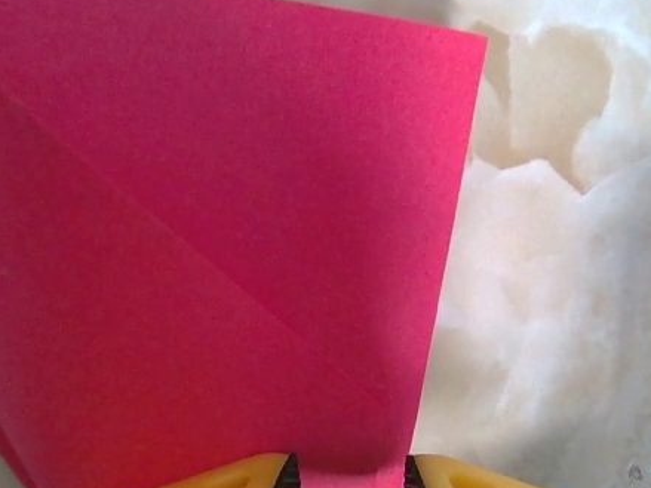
Comparing how far the surface at 138,119 and the surface at 507,211 are from the camera, the farther is the surface at 507,211.
Comparing how far the surface at 639,392 and the surface at 482,356 are from the camera, the farther is the surface at 639,392.
The real-world distance between the surface at 42,432 and the surface at 639,392 is approximately 0.15 meters.
The distance from the surface at 76,421 to the surface at 138,119 is 0.04 meters.
The direct distance between the surface at 507,211 and the surface at 232,177 works out to 0.06 meters.
The z-distance from the camera to the surface at 76,421 is 0.07 meters.
The surface at 42,432 is at a depth of 0.07 meters.
